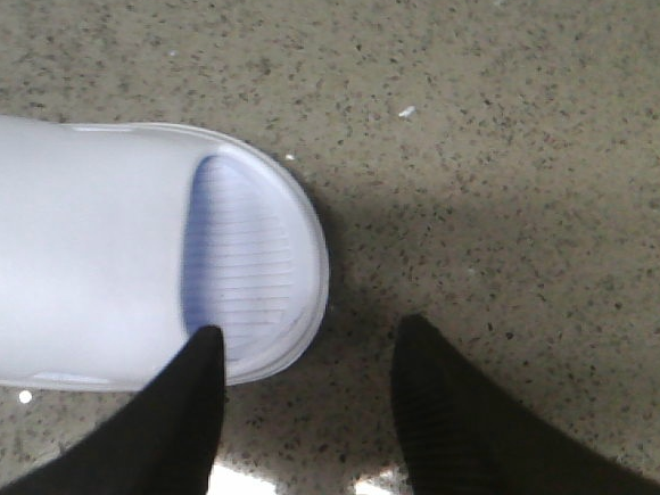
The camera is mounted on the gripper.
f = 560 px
left or right of the gripper, the slipper at (126, 257)? Reply in plain English. Answer: Aligning the TCP with the slipper at (126, 257) requires a shift to the left.
